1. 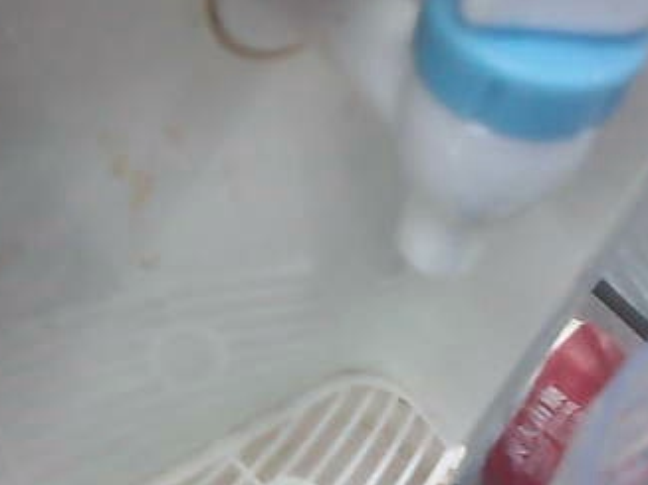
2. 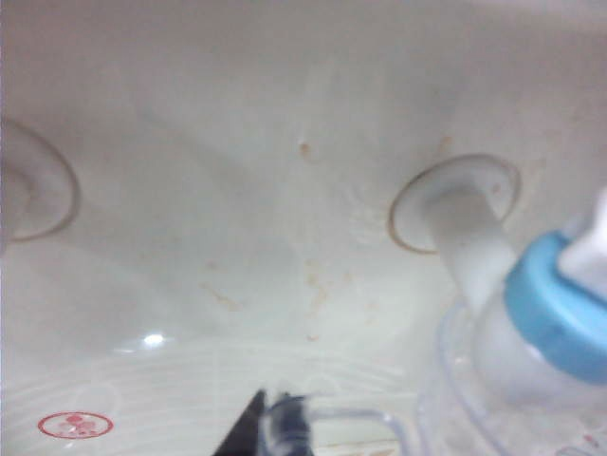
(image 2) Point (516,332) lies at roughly 6.8 cm from the camera.
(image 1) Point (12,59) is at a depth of 11.1 cm.
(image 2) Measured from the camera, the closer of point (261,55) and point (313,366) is point (261,55).
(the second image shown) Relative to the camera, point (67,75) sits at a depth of 7.4 cm.
